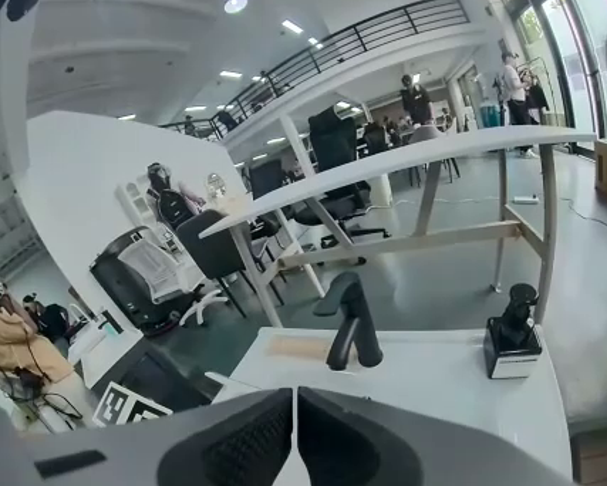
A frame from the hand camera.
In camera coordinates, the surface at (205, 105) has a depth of 6.6m.
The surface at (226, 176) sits 4.6m from the camera.
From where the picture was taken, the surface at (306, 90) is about 4.9m away.
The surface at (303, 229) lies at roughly 2.8m from the camera.
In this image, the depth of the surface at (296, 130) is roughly 5.5m.
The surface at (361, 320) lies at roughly 0.3m from the camera.
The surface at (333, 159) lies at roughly 1.8m from the camera.
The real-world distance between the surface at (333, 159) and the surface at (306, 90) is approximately 4.4m.
